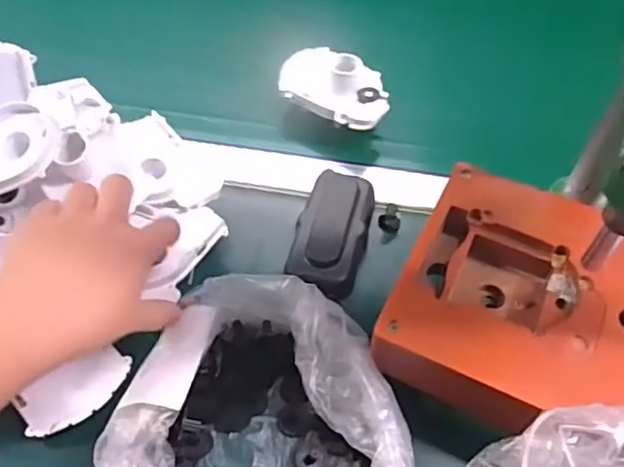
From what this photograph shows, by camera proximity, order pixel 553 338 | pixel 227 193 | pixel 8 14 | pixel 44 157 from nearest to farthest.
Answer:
pixel 553 338
pixel 44 157
pixel 227 193
pixel 8 14

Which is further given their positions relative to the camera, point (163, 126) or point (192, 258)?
point (163, 126)

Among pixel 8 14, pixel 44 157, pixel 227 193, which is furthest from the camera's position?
pixel 8 14

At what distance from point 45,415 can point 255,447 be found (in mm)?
129

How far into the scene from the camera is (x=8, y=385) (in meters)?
0.293

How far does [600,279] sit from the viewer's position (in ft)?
1.215

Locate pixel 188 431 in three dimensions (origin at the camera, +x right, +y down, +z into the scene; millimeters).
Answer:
(-74, 120, 373)

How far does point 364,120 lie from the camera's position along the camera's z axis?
508 millimetres

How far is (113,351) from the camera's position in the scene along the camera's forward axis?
0.397 m

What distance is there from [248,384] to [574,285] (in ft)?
0.693

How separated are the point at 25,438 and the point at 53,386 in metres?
0.033

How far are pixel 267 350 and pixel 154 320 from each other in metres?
0.084

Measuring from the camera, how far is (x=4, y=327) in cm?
29.4

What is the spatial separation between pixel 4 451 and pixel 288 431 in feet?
0.553

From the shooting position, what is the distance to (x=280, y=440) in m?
0.379

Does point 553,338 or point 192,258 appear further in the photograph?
point 192,258

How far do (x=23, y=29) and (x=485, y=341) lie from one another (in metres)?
1.725

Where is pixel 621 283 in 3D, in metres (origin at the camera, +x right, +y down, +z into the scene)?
(0.184, 0.030, 0.368)

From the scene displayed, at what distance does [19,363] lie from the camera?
0.972ft

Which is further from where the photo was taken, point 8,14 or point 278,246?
point 8,14

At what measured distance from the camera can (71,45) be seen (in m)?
1.772

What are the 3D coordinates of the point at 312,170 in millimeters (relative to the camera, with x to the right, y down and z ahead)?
(0, -52, 503)

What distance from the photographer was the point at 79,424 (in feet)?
1.222
